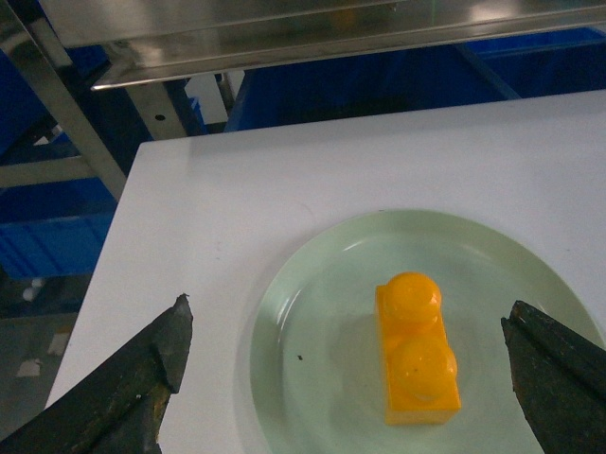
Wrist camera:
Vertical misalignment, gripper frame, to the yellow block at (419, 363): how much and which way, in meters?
Looks like 0.055 m down.
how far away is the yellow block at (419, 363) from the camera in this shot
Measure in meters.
I'd say 0.156 m.
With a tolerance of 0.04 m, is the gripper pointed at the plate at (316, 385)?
no
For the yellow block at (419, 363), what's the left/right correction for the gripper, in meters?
Close to 0.037 m to the right.
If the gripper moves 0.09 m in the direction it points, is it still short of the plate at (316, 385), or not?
no
